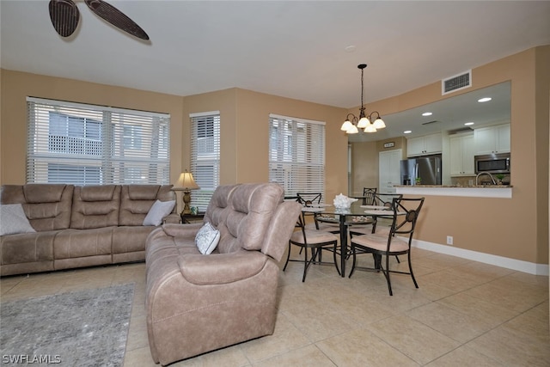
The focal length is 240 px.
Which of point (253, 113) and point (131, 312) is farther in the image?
point (253, 113)

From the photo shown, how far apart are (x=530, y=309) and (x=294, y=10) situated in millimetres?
3396

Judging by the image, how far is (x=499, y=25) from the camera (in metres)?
2.50

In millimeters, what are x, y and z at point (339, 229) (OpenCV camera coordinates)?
(869, 618, 3242)

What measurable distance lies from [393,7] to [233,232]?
2539 mm

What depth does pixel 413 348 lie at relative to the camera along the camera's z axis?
158cm

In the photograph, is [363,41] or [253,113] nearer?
[363,41]

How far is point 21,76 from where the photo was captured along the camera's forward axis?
11.5 ft

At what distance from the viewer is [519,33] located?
8.66ft

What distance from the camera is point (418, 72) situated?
3549 mm

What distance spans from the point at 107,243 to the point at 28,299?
87cm

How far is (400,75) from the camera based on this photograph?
3639mm

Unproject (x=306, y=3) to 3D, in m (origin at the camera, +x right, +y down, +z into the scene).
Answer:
(0.29, -1.66, 2.21)

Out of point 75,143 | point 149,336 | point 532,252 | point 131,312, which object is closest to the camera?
point 149,336

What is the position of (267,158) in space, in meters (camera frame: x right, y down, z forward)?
(-0.14, -0.46, 4.45)

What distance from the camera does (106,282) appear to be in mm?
2611

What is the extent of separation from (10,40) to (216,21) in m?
2.48

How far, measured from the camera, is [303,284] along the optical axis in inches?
101

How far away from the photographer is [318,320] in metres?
1.90

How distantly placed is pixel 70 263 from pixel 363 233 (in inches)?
142

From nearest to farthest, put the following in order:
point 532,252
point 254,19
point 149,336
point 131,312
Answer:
point 149,336 → point 131,312 → point 254,19 → point 532,252

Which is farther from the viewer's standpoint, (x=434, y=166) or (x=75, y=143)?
(x=434, y=166)

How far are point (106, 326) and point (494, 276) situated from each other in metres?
3.97
